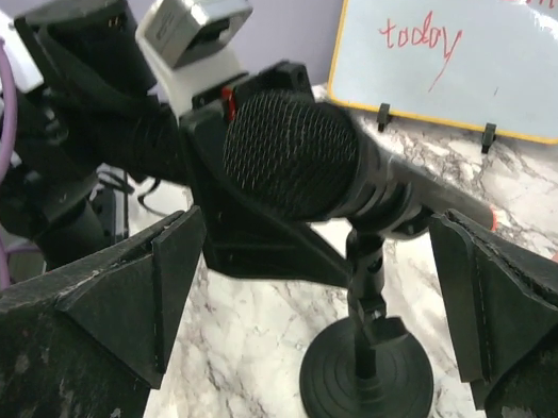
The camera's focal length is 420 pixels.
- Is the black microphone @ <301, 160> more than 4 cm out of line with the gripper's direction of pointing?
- no
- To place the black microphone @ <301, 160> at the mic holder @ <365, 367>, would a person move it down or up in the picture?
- down
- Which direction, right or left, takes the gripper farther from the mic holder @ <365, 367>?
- left
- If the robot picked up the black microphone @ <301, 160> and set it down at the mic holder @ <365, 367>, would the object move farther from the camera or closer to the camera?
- farther
